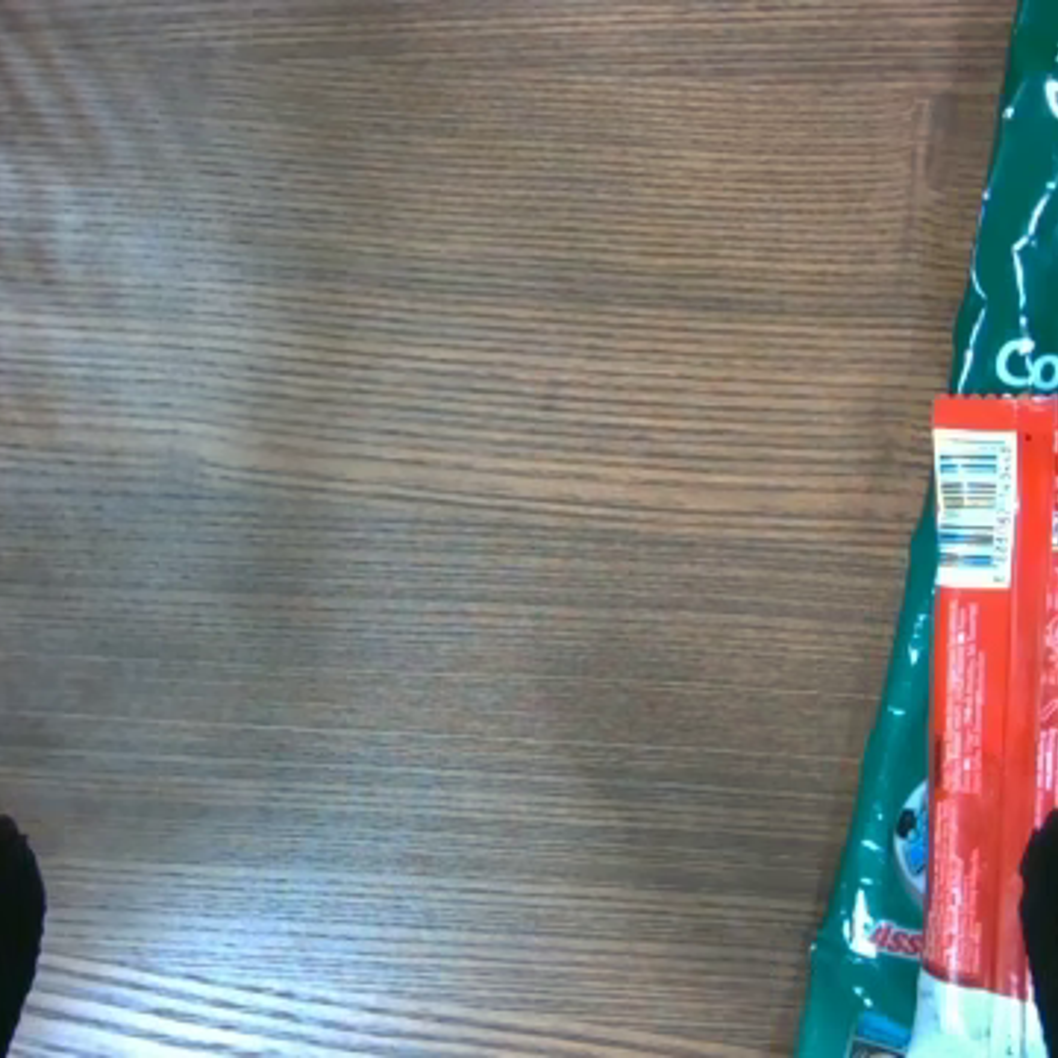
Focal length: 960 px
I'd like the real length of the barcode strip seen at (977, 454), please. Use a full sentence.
In the real world, the longest dimension of the barcode strip seen at (977, 454) is about 31 mm.
